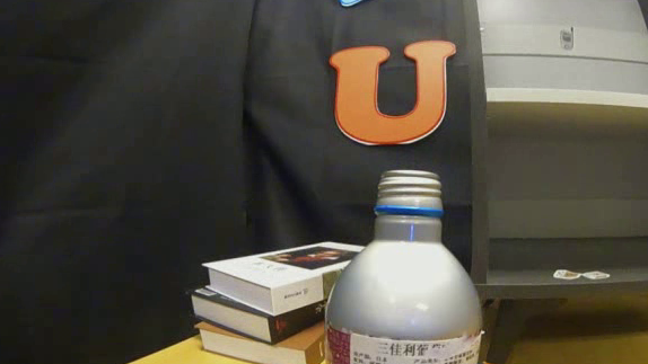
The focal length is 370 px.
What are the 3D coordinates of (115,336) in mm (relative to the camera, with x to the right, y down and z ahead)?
(-484, 355, 633)

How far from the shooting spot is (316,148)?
0.838 meters

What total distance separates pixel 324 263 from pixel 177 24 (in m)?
0.759

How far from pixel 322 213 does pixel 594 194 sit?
57.3cm

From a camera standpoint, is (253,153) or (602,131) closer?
(602,131)

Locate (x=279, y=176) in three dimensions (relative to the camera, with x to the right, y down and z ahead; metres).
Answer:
(-0.111, -0.017, 0.887)

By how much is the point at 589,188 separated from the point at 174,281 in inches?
33.08

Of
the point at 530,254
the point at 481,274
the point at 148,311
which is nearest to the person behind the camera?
the point at 481,274

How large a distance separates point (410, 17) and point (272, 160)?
0.524 m

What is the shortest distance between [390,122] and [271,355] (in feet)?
1.903

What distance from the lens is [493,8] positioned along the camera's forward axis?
0.519 meters

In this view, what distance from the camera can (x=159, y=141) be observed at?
2.475ft

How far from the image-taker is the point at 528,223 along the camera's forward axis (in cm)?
48.9

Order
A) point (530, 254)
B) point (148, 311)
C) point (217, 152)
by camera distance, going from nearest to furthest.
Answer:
point (530, 254) → point (148, 311) → point (217, 152)

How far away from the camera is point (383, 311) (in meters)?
0.103

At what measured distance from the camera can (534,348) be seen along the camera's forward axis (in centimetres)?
34.2

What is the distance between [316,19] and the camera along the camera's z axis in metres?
0.904

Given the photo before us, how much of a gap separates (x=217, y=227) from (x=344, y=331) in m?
0.768

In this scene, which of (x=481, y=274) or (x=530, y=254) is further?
(x=530, y=254)

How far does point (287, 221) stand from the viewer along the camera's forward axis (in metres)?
0.880

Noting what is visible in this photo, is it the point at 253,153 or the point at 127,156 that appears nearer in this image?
the point at 127,156

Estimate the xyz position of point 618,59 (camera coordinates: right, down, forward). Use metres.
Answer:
(0.464, -0.253, 0.420)

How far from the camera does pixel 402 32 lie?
0.788 meters
